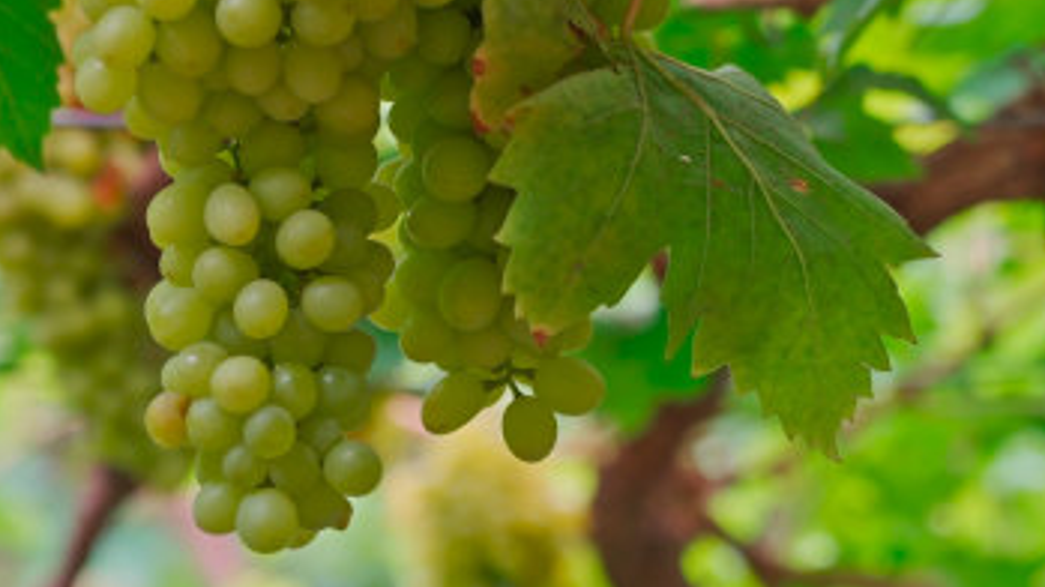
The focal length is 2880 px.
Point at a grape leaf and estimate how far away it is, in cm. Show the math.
Pixel: (699, 211)
Edges: (489, 43), (884, 366)
Apparent size = √((884 − 489)² + (366 − 43)²) = 510 px
Real size ≈ 14.0 cm
Depth = focal length × real size / apparent size = 2880 × 14.0 / 510 = 79.1 cm
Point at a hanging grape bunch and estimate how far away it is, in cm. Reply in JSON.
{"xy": [312, 55], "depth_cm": 75.8}
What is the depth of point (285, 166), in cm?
78.1
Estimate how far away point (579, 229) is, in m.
0.757
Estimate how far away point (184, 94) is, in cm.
76.5
